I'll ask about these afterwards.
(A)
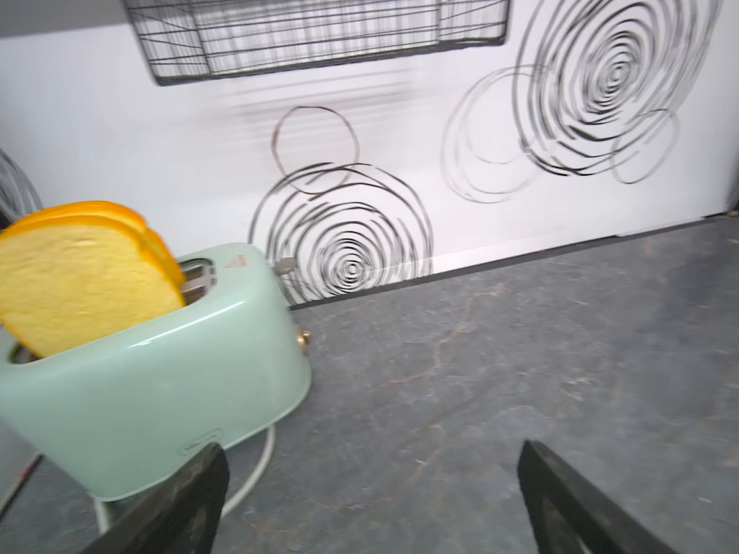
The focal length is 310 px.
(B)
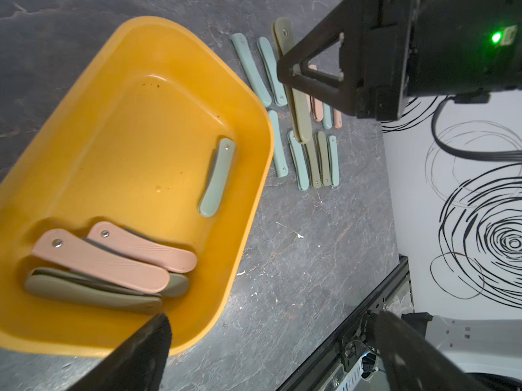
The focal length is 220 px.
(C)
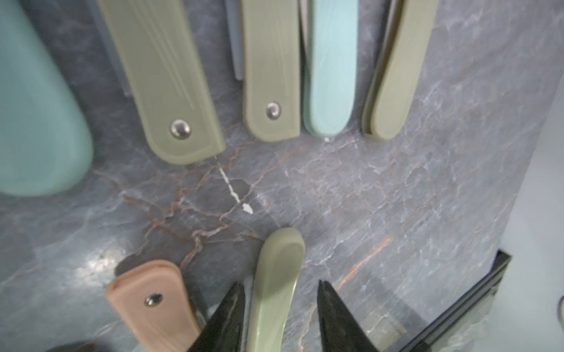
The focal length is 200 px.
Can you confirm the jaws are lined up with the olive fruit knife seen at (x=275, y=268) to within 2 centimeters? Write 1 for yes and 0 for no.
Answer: 1
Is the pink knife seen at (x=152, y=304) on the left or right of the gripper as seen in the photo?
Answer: left
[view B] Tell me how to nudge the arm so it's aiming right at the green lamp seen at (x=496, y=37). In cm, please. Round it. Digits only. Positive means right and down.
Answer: [11, -11]
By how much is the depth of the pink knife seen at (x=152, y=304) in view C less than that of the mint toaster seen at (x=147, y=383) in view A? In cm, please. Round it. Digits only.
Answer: 17
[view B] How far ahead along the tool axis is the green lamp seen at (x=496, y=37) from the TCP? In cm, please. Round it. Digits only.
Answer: 7
